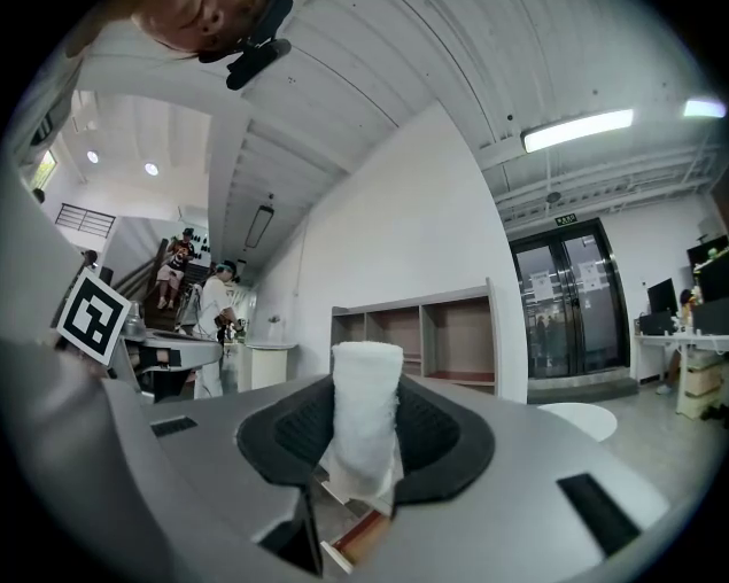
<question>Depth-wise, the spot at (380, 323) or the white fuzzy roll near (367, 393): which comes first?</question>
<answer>For the spot at (380, 323) versus the white fuzzy roll near (367, 393), closer to the camera is the white fuzzy roll near (367, 393).</answer>
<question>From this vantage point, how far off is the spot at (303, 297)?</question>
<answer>By my estimate, the spot at (303, 297) is 5.9ft from the camera.</answer>
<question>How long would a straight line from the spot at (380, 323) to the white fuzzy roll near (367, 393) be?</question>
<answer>In the real scene, the spot at (380, 323) and the white fuzzy roll near (367, 393) are separated by 2.8ft, point to point.</answer>
